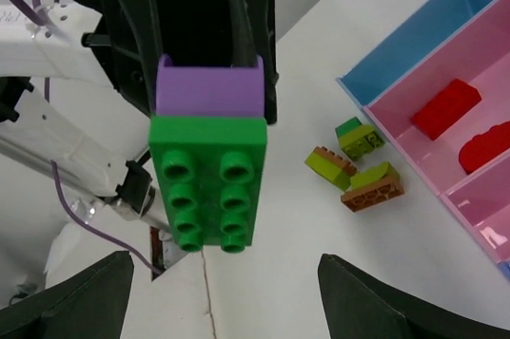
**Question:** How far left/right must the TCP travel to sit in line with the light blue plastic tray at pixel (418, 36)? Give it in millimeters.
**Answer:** 233 mm right

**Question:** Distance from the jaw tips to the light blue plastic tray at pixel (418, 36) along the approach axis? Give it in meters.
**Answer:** 0.366 m

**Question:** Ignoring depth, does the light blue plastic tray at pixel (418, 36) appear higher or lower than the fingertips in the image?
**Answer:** higher

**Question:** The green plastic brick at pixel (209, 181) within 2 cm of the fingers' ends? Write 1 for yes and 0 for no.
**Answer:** 0

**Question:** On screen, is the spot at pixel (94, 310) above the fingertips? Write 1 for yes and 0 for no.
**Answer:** 0

